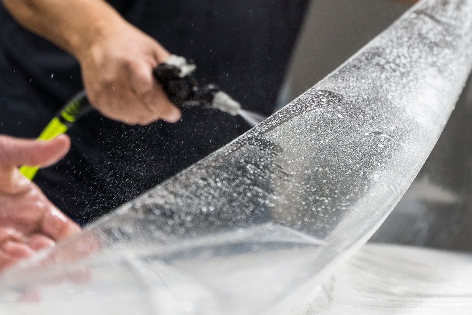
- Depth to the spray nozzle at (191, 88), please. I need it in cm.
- Depth: 103.9 cm.
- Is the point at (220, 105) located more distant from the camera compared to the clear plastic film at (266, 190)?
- yes
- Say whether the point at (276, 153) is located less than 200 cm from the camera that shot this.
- yes
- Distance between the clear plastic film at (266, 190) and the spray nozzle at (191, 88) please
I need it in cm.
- Somewhere around 20.1 cm.
